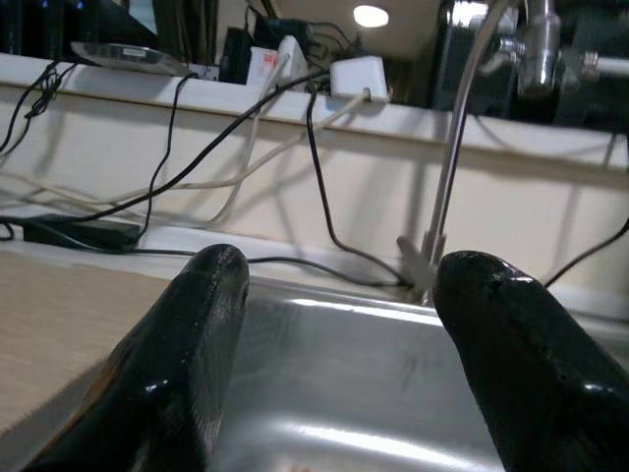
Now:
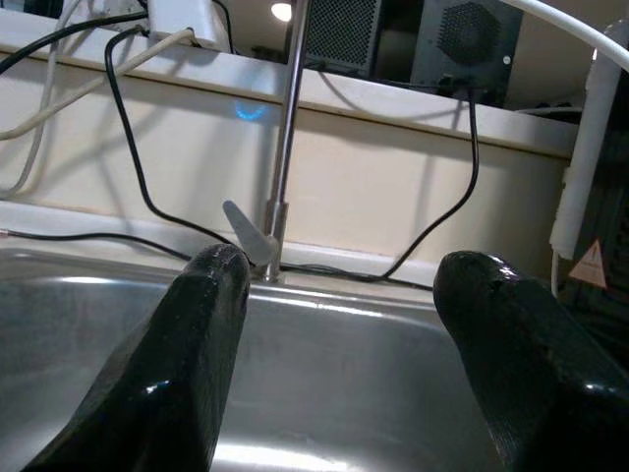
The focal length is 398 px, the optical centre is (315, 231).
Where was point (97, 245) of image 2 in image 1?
[275, 267]
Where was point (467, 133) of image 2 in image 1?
[620, 166]
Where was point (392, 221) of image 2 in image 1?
[536, 248]
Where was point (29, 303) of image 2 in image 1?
[252, 319]
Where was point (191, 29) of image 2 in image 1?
[367, 89]
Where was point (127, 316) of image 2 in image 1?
[316, 330]
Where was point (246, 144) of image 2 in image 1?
[401, 180]
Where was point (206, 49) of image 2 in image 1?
[376, 103]
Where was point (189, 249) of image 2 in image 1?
[350, 271]
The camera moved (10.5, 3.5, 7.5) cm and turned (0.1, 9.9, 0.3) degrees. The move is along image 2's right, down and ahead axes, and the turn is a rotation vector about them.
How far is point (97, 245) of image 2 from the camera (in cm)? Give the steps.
Same point in image 1: (275, 267)
Lens distortion: small
Without the rotation = (275, 267) rotated by (-0.1, -9.9, -0.3) degrees = (204, 269)
Shift in x = 204 - 97 = 107 px
Pixels from centre = 204 - 315 = -111 px
Depth = (focal length · move right - pixels from centre · move ahead) / shift = (398 · 10.5 - (-111) · 7.5) / 107 = (4179 - (-832.5)) / 107 = 5011.5 / 107 = 46.8 cm
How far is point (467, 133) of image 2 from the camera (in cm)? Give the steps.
Same point in image 1: (620, 166)
Lens distortion: small
Without the rotation = (620, 166) rotated by (-0.1, -9.9, -0.3) degrees = (522, 172)
Shift in x = 522 - 467 = 55 px
Pixels from centre = 522 - 315 = 207 px
Depth = (focal length · move right - pixels from centre · move ahead) / shift = (398 · 10.5 - 207 · 7.5) / 55 = (4179 - 1552.5) / 55 = 2626.5 / 55 = 47.8 cm
